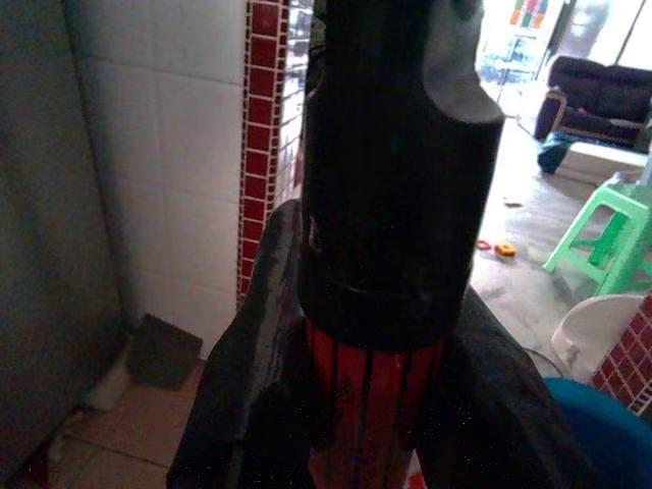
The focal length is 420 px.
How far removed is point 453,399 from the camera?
0.198 ft

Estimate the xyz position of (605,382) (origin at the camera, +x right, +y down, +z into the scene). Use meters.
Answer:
(0.691, 0.353, 1.035)

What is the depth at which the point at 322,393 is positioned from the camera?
65 millimetres

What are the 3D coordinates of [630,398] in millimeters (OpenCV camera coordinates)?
(686, 359, 945)

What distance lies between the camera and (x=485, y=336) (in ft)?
0.209

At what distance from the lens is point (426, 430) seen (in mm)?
67

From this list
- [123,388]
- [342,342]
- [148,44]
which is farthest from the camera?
[123,388]

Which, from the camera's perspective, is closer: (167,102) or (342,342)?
(342,342)

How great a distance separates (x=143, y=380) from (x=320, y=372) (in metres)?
1.114

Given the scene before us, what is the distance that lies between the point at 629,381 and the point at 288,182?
2.969 feet

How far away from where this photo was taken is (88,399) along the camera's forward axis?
3.059 ft

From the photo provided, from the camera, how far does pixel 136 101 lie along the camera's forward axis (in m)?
0.832

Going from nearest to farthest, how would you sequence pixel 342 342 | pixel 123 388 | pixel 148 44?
pixel 342 342 → pixel 148 44 → pixel 123 388

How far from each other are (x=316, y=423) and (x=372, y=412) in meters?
0.011

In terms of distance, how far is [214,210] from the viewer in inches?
35.51

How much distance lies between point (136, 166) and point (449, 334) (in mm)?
960

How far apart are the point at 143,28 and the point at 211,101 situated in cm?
17.2

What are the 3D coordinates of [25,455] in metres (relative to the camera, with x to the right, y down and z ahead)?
(-0.556, 0.396, 0.771)

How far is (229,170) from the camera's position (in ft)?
2.787

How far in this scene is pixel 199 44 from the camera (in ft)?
2.463

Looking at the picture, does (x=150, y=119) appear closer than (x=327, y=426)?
No

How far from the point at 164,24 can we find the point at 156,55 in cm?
5.8

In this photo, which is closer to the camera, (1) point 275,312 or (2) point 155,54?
(1) point 275,312
